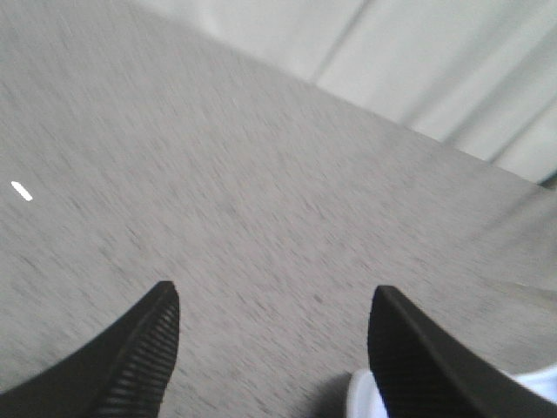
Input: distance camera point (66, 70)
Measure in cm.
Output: 30.5
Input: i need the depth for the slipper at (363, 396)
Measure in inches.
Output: 8.5
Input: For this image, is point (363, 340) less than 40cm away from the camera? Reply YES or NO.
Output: YES
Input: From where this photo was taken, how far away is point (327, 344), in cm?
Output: 27.3
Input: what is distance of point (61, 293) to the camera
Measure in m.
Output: 0.205
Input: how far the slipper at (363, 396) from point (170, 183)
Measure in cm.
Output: 17.5
